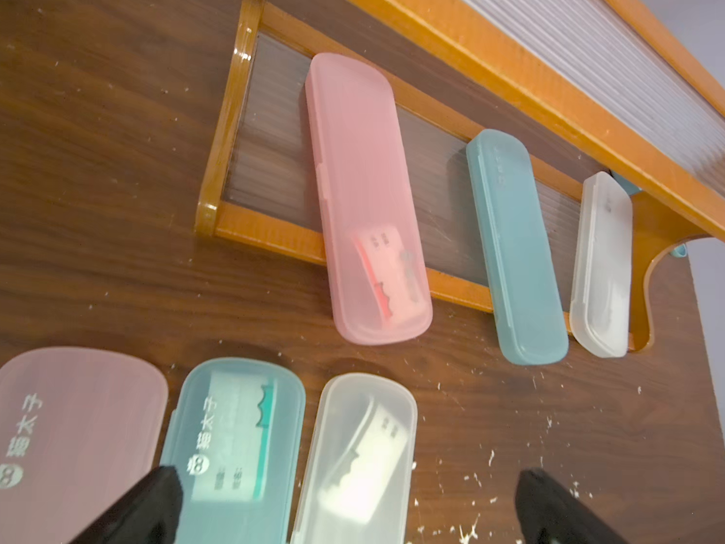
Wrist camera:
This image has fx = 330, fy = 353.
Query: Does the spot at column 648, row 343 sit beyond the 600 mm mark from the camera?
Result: no
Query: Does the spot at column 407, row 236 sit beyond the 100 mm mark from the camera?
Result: yes
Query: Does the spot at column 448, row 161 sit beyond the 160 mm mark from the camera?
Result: yes
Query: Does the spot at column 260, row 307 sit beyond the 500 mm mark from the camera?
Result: no
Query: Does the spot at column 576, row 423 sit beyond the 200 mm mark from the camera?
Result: yes
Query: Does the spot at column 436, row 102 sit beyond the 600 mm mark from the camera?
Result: no
